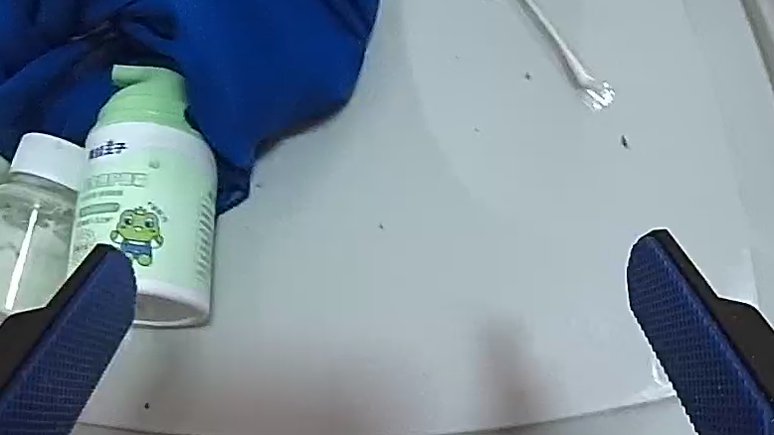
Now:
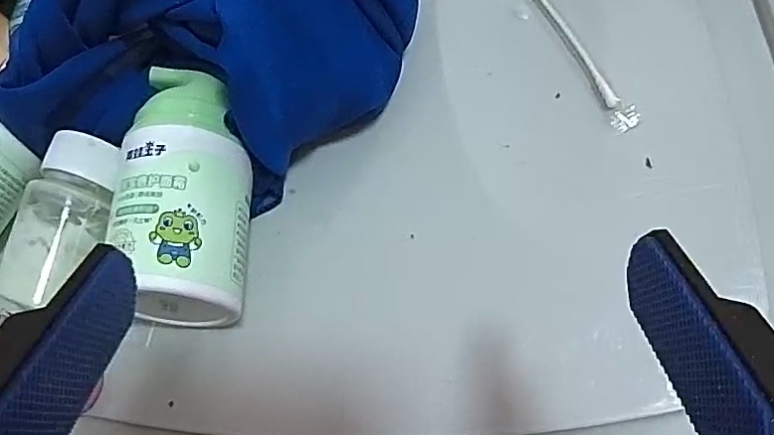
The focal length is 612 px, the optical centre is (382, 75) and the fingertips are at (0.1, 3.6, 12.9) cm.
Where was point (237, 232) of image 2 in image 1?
[201, 228]
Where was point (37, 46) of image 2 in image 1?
out of view
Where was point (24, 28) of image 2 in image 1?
out of view
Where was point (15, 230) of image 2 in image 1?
out of view
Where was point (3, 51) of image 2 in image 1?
out of view
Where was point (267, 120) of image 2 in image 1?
[226, 113]
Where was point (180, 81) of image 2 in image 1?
[141, 78]
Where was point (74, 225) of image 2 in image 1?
[42, 228]
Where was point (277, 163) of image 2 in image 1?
[240, 157]
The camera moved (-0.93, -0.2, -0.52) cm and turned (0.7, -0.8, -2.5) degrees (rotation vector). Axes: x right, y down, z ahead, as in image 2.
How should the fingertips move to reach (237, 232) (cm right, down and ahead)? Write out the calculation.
Match in image 1: (201, 228)
Lens distortion: too large to triangulate
Estimated depth: about 18.5 cm
Right of the camera: about -4.6 cm
Down from the camera: about 5.0 cm
Offset = (right, down, depth) - fingertips = (-4.6, 5.0, 18.5) - (0.1, 3.6, 12.9) = (-4.7, 1.4, 5.6) cm
Is that point where the fingertips would close? no
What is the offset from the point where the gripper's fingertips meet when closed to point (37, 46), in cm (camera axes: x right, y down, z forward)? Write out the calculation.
Match in image 1: out of view, so can't triangulate
Estimated depth: about 19.9 cm
Right of the camera: about -12.7 cm
Down from the camera: about -1.1 cm
Offset = (right, down, depth) - fingertips = (-12.7, -1.1, 19.9) - (0.1, 3.6, 12.9) = (-12.8, -4.7, 7.0) cm
Is that point where the fingertips would close? no
